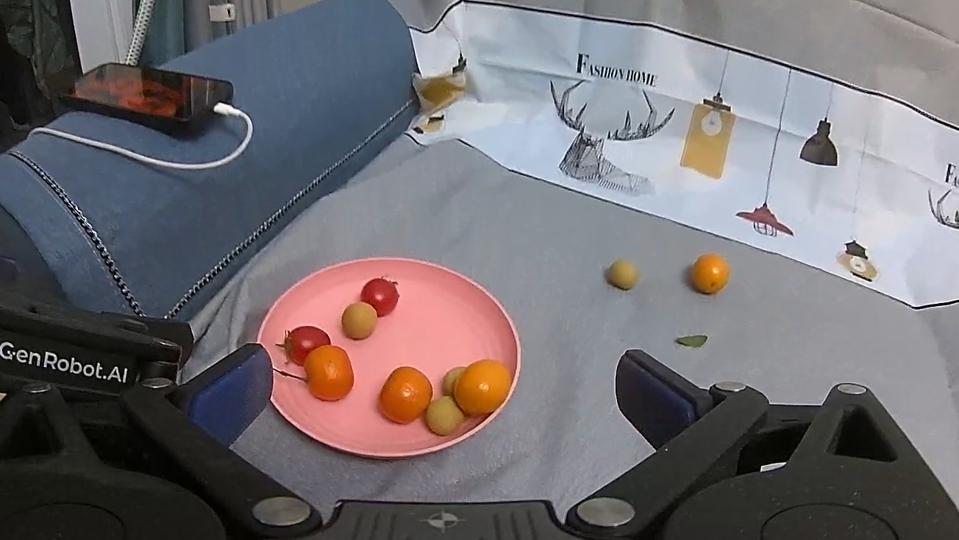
Query: If the photo were a map with north at the top, would the red fruit at (378, 293) be north of the green fruit at (443, 416)?
Result: yes
Query: In pixel coordinates with the origin at the top-left and y increasing downward, which has the larger y value: the red fruit at (378, 293) or the orange at (407, 392)?
Result: the orange
